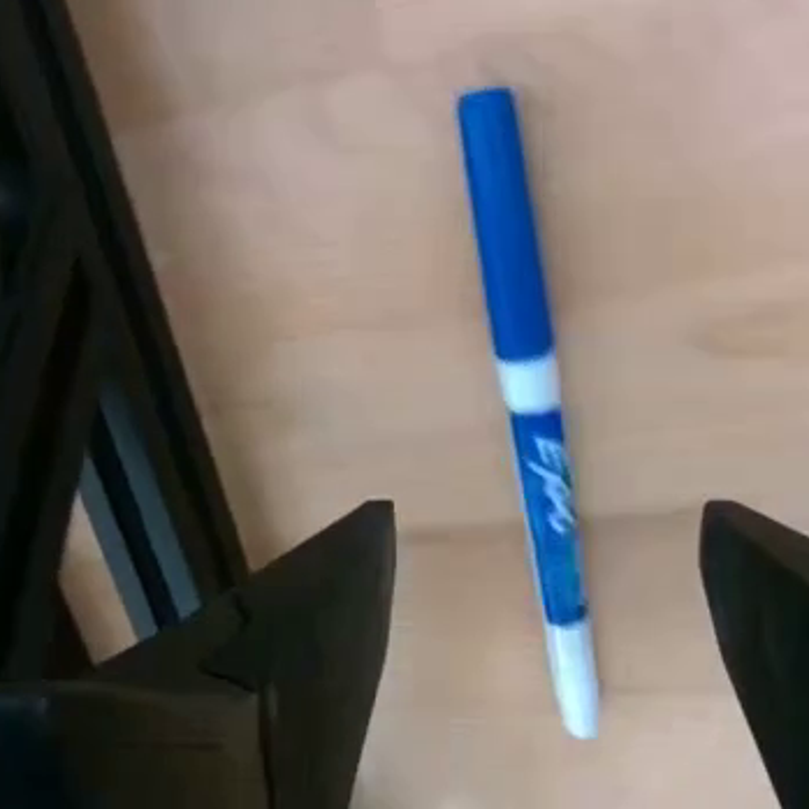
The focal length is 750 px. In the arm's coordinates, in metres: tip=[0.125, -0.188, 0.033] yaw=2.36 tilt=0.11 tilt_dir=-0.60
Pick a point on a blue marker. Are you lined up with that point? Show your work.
Blue marker: at (520, 314)
Going straight down, the gripper lands at: (531, 435)
Offset right in the picture ≈ -0.003 m
Offset up in the picture ≈ 0.023 m
Picture right, in the arm's axes = (cos(yaw), sin(yaw)) = (cos(2.36), sin(2.36)) = (-0.710, 0.704)
Picture up, in the arm's axes = (-sin(yaw), cos(yaw)) = (-0.704, -0.710)
Move = offset right × picture right + offset up × picture up = -0.003 × (-0.710, 0.704) + 0.023 × (-0.704, -0.710) = (-0.014, -0.018) m
Goal = tip + move = (0.125, -0.188) + (-0.014, -0.018) = (0.111, -0.206) m
Length of the move = √((-0.014)² + (-0.018)²) = 0.023 m
Lined up (within 0.02 m)? 0.023 ≥ 0.02, so no
